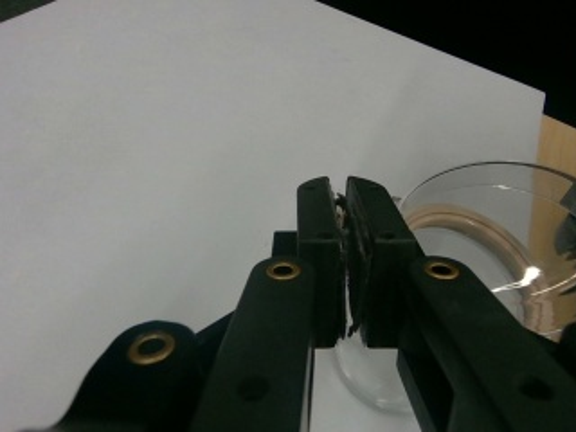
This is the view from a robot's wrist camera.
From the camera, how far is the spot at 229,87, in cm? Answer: 36.1 centimetres
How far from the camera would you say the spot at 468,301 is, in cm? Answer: 6.5 centimetres
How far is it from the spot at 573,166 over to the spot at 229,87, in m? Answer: 0.362 metres
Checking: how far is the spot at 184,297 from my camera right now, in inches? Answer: 9.2 inches
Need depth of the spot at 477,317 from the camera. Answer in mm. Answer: 61 millimetres
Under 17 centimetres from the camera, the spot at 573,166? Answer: No
